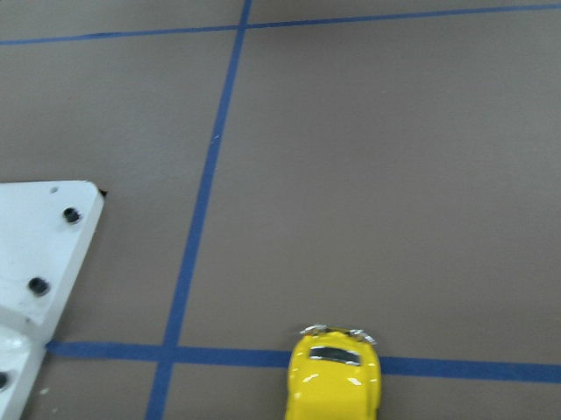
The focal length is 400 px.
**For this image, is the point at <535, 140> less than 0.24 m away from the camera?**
No

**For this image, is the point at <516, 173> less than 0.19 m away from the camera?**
No

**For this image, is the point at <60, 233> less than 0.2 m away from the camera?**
No

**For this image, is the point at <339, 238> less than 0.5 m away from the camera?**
Yes

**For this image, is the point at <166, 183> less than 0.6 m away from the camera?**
Yes

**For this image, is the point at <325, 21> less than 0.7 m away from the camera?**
Yes

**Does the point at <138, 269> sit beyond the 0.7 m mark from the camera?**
No

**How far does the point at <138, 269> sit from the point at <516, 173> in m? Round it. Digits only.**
0.29

